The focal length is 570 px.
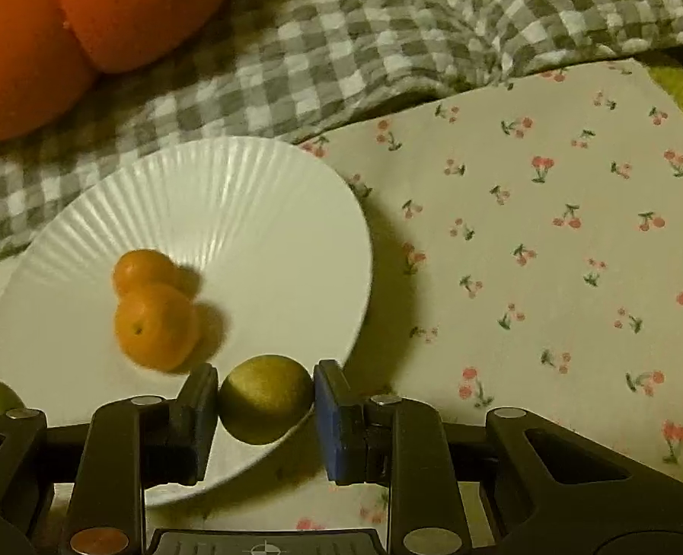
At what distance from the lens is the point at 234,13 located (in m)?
0.381

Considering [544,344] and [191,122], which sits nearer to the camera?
[544,344]

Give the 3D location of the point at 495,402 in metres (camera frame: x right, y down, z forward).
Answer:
(0.065, 0.052, 0.229)

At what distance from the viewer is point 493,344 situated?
245 millimetres

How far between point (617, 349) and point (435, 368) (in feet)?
0.267

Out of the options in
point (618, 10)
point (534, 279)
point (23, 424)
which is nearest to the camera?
point (23, 424)

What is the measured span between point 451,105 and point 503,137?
35 millimetres

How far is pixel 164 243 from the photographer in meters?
0.314

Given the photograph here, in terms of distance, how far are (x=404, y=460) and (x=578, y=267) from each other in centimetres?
20.4

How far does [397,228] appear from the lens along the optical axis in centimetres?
29.7

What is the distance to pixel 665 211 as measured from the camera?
250mm

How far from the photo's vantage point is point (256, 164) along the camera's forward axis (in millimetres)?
302

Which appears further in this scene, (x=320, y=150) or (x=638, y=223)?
(x=320, y=150)

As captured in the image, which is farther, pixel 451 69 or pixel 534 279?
pixel 451 69

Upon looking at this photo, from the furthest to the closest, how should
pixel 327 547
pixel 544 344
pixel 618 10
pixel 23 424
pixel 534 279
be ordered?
pixel 618 10
pixel 534 279
pixel 544 344
pixel 23 424
pixel 327 547

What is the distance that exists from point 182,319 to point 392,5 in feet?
0.857

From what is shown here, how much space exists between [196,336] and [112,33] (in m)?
0.197

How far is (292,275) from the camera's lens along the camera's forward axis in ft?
0.895

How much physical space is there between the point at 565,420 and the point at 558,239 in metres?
0.092

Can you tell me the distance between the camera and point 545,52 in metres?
0.313

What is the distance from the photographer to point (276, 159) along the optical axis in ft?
0.973

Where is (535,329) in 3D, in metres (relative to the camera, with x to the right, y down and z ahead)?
(0.087, 0.024, 0.243)

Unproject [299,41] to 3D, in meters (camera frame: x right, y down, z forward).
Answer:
(-0.025, -0.156, 0.355)
